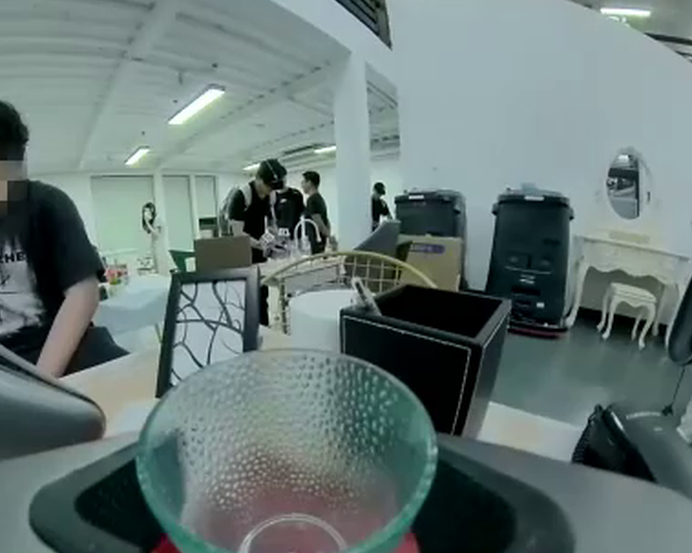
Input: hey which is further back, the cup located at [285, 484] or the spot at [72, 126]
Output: The spot at [72, 126], by depth.
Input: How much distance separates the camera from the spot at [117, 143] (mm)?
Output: I'd say 3199 millimeters.
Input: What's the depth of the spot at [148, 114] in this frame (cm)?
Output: I'd say 270 centimeters.
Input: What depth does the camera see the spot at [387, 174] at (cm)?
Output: Depth: 421 centimeters.
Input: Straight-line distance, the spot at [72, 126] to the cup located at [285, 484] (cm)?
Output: About 468 centimeters, straight-line.
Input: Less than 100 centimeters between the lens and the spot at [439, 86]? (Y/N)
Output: N
